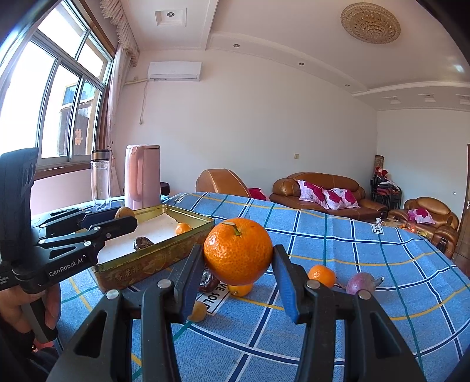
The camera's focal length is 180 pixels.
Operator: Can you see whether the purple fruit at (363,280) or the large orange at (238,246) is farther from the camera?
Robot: purple fruit
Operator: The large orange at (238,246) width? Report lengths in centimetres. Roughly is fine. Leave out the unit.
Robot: 4
